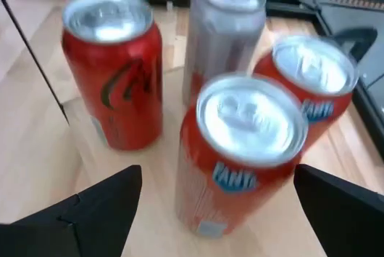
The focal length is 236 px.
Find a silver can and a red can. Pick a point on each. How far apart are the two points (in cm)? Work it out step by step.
Silver can: at (224, 39), depth ≈ 18.4 cm
Red can: at (117, 75), depth ≈ 14.9 cm
Gap across the image ≈ 8.0 cm
Depth gap = 18.4 - 14.9 = 3.5 cm
Straight-line distance = √(gap across the image² + depth gap²) = √(8.0² + 3.5²) = 8.7 cm
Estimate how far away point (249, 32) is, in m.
0.184
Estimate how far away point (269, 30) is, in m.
0.460
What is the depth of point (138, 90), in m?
0.164
